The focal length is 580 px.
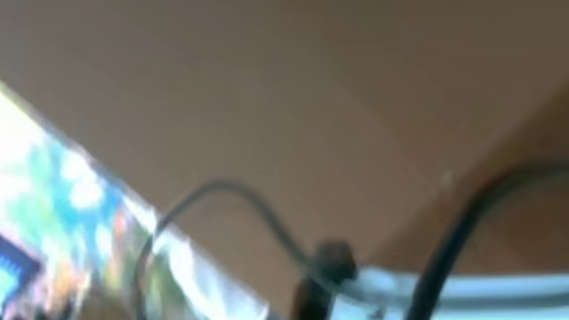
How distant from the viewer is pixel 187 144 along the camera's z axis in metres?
0.998

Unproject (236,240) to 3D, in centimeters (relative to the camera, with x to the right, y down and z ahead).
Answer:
(-8.0, 14.1, 104.3)

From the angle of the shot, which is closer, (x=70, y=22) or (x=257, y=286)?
(x=70, y=22)

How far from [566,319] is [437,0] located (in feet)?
2.611

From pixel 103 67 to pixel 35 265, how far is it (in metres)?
1.909

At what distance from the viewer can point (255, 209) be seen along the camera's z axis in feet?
3.380

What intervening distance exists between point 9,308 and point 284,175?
6.298 feet

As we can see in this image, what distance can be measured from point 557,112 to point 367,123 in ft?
1.085

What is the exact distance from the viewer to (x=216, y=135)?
3.268 ft

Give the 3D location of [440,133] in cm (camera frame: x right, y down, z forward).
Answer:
(27.4, -4.6, 99.9)

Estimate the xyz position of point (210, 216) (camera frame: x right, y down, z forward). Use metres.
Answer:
(-0.120, 0.098, 1.031)

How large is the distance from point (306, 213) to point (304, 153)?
107 millimetres

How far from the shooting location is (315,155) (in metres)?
1.007

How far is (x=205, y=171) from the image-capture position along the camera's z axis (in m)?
1.010

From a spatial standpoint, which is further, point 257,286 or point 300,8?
point 257,286

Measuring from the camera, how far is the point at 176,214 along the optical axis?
1.027 metres

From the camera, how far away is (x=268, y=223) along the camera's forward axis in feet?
3.405

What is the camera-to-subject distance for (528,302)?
248 mm

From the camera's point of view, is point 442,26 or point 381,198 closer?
point 442,26

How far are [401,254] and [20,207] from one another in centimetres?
204.2

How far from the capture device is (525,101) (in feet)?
3.240
